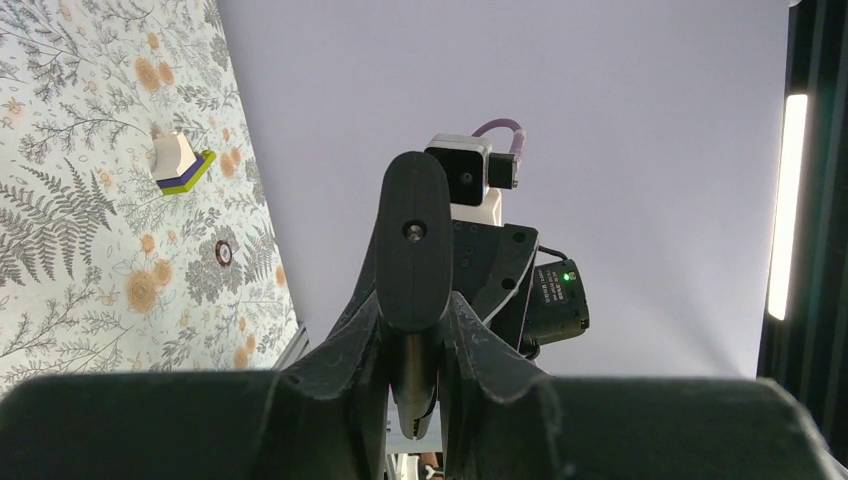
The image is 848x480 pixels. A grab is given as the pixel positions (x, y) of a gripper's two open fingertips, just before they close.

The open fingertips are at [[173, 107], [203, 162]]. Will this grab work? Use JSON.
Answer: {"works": false, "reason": "off_balance"}

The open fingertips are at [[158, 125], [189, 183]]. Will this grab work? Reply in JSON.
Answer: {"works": true}

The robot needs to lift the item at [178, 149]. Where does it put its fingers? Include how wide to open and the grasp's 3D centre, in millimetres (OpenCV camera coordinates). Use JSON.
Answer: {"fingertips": [[149, 160], [177, 203]], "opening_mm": 61, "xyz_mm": [-314, -74, 511]}

